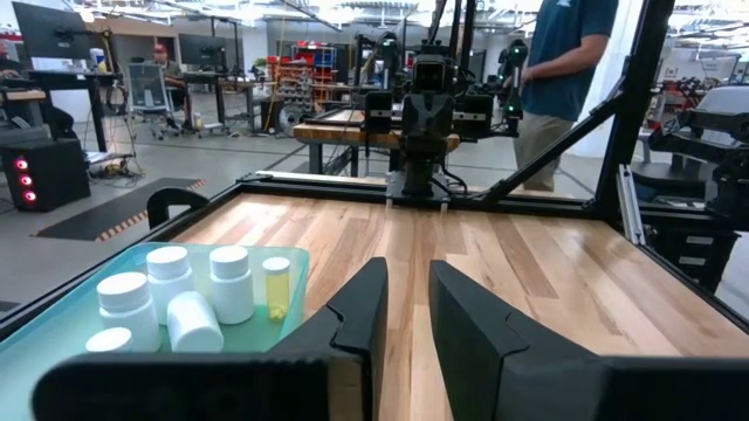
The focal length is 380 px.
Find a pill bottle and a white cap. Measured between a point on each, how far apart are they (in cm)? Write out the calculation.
Pill bottle: pixel (276, 264), depth ≈ 37.9 cm
White cap: pixel (167, 262), depth ≈ 35.5 cm
Gap in the image plane ≈ 9.7 cm
Depth gap = 37.9 − 35.5 = 2.4 cm
Straight-line distance = √(gap in the image plane² + depth gap²) = √(9.7² + 2.4²) = 10.0 cm
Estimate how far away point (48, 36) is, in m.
3.271
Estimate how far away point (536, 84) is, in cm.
169.5
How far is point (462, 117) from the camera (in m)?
0.598
